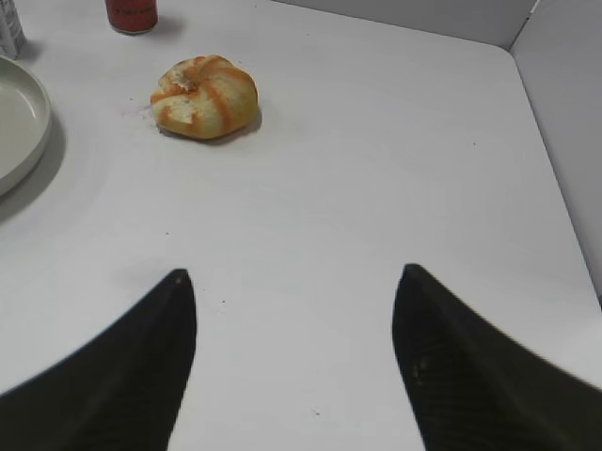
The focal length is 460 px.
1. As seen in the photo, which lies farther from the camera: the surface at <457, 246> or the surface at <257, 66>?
The surface at <257, 66> is further.
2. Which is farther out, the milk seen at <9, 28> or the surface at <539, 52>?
The surface at <539, 52> is the more distant one.
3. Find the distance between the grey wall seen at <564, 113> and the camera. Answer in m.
0.474 m.
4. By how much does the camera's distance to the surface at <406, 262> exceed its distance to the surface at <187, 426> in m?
Depth difference is 0.084 m.
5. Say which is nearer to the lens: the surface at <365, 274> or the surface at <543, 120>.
The surface at <365, 274>, I think.
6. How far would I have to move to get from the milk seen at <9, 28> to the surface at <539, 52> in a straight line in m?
I get 0.584 m.
